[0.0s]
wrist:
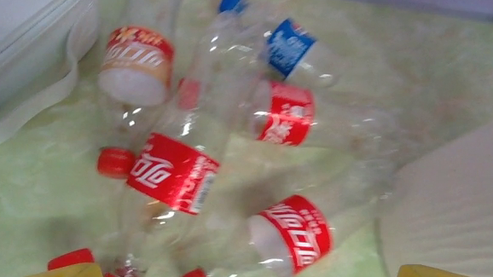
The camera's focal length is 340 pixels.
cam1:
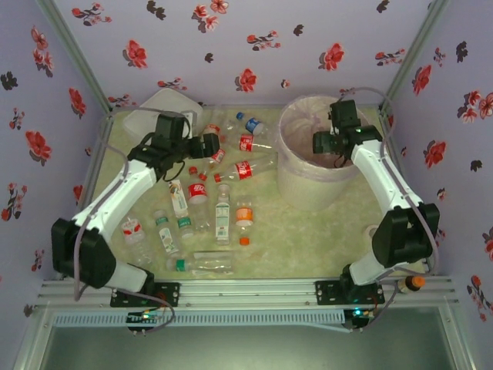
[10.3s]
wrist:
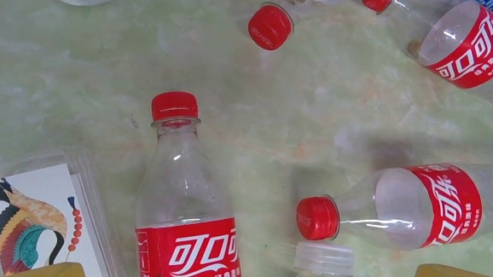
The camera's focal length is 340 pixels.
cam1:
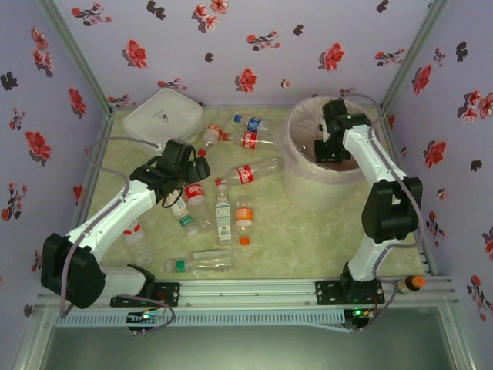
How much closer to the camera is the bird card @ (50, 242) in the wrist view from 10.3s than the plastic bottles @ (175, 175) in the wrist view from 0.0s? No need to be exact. 83 millimeters
